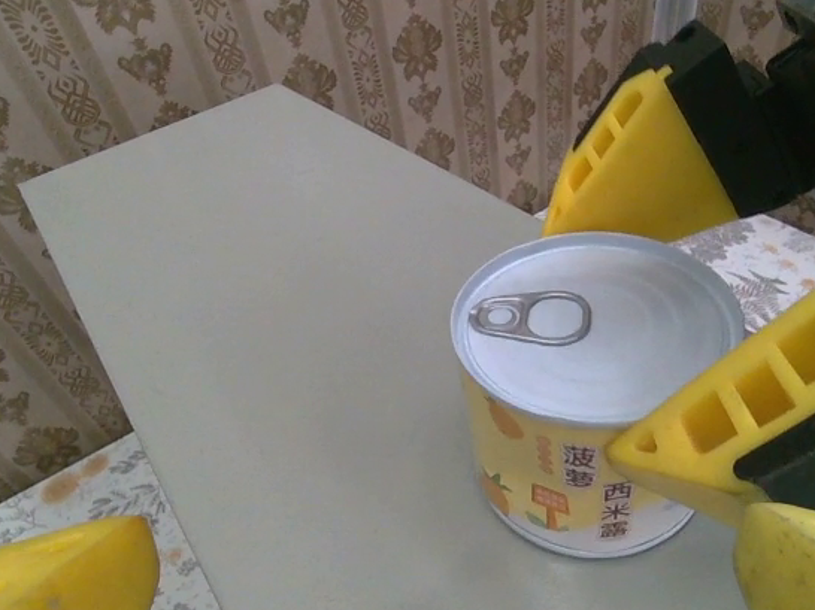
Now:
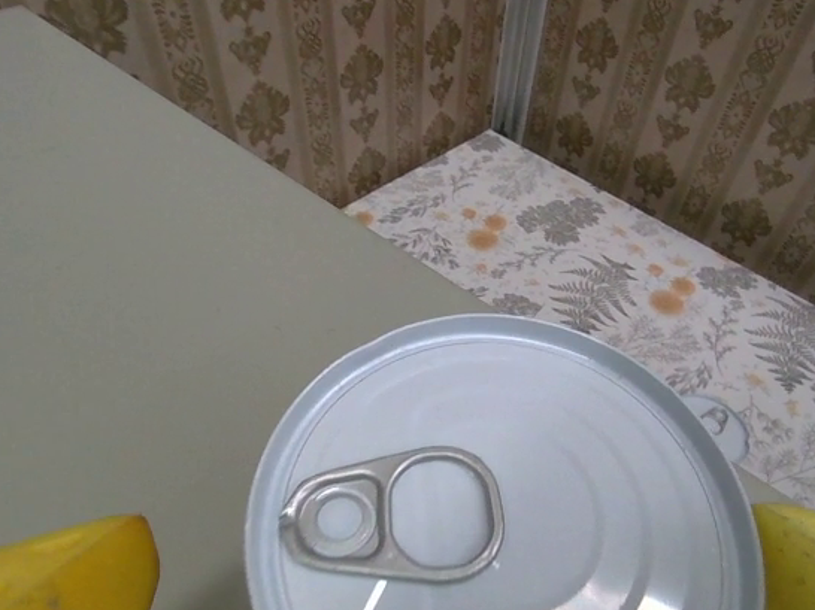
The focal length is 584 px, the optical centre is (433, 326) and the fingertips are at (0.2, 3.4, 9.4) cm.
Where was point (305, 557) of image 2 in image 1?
[480, 328]
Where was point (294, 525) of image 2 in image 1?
[476, 316]
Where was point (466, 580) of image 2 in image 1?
[568, 344]
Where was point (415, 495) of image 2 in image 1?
[543, 312]
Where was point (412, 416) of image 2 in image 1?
[546, 279]
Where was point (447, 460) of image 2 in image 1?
[563, 298]
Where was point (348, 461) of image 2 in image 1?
[508, 294]
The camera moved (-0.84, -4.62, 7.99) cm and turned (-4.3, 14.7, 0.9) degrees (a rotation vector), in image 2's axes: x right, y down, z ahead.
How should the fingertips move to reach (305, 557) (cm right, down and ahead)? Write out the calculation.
Same point in image 1: (480, 328)
Lens distortion: small
Corrected for the turn = (480, 328) rotated by (4.3, -14.7, -0.9) degrees = (329, 284)
Shift in y = 284 - 557 = -273 px
Pixels from centre = 284 - 326 = -42 px
Depth = (focal length * move down - pixels from centre * move ahead) / shift = (584 * (-4.62) - (-42) * 7.99) / (-273) = (-2698.08 - (-335.58)) / (-273) = -2362.5 / (-273) = 8.7 cm
Right of the camera = (x - centre x) * depth / focal length = (305 - 433) * 8.7 / 584 = -1.9 cm
Down from the camera = (y - centre y) * depth / focal length = (557 - 326) * 8.7 / 584 = 3.4 cm
Offset = (right, down, depth) - fingertips = (-1.9, 3.4, 8.7) - (0.2, 3.4, 9.4) = (-2.1, 0.0, -0.7) cm
Between the fingers? maybe
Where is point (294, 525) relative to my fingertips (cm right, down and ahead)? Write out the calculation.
Same point in image 1: (476, 316)
Lens distortion: small
Corrected for the turn = (476, 316) rotated by (4.3, -14.7, -0.9) degrees = (324, 272)
Shift in y = 272 - 525 = -253 px
Pixels from centre = 272 - 326 = -54 px
Depth = (focal length * move down - pixels from centre * move ahead) / shift = (584 * (-4.62) - (-54) * 7.99) / (-253) = (-2698.08 - (-431.46)) / (-253) = -2266.62 / (-253) = 9.0 cm
Right of the camera = (x - centre x) * depth / focal length = (294 - 433) * 9.0 / 584 = -2.1 cm
Down from the camera = (y - centre y) * depth / focal length = (525 - 326) * 9.0 / 584 = 3.1 cm
Offset = (right, down, depth) - fingertips = (-2.1, 3.1, 9.0) - (0.2, 3.4, 9.4) = (-2.3, -0.3, -0.4) cm
Between the fingers? maybe
